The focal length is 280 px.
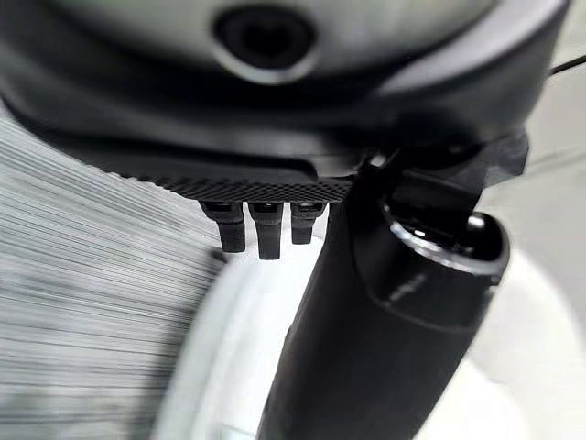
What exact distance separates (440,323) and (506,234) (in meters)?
0.03

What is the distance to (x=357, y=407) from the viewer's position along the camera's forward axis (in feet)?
0.26

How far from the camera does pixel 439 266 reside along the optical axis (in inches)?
2.45

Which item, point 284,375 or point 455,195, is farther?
point 284,375

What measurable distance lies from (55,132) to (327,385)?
9.1 cm

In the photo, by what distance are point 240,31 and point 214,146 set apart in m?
0.02

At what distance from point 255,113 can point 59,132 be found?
0.139ft

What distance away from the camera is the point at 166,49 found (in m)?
0.05

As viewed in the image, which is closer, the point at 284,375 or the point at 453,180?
the point at 453,180

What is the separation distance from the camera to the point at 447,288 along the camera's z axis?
64 millimetres

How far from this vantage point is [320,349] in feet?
0.27

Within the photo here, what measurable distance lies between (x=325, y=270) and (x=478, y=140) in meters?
0.05

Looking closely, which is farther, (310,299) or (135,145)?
(310,299)

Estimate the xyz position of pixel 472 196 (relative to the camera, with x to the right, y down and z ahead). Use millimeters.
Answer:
(40, -8, 67)

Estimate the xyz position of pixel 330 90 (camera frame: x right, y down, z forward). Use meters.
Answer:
(0.004, -0.025, 0.050)

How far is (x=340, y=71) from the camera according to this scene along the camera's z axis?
0.157 ft

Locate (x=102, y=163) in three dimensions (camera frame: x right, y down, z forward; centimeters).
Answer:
(-4.9, -1.6, 6.6)

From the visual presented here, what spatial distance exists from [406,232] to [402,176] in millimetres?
13

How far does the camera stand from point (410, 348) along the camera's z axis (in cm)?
7.0

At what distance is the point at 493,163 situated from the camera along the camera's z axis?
0.07 meters

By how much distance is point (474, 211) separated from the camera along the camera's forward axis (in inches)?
2.84
